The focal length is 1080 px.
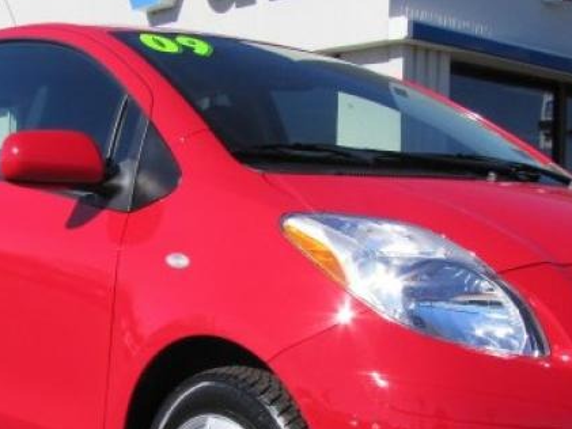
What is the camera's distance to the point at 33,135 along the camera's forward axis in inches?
120

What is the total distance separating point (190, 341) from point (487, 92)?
10.1 meters

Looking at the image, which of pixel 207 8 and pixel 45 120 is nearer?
pixel 45 120

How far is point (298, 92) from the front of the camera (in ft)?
11.8

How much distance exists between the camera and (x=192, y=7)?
13237mm

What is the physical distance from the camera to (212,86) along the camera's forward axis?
3.35m

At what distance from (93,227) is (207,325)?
61 cm

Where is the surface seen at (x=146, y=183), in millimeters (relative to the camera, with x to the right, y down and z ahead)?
(-397, -85, 3078)

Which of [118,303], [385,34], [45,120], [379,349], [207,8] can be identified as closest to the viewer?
[379,349]

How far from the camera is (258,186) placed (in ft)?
9.30

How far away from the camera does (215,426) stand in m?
2.70

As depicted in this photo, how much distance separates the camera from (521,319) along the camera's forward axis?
8.13 feet

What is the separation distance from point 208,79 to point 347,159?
546 mm

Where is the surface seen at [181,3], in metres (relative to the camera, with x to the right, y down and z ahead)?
(-1.28, -2.58, 13.40)

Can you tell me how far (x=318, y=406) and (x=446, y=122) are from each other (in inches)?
69.9

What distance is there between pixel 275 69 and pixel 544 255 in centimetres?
140

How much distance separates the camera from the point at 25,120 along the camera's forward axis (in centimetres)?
382

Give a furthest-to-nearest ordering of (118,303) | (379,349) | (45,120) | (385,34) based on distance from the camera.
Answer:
(385,34), (45,120), (118,303), (379,349)

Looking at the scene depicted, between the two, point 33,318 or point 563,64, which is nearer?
point 33,318

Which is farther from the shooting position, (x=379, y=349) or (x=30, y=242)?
(x=30, y=242)

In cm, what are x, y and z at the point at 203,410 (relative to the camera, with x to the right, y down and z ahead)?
(-21, 50, 273)

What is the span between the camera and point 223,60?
3.60 metres

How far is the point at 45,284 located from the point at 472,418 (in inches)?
57.0
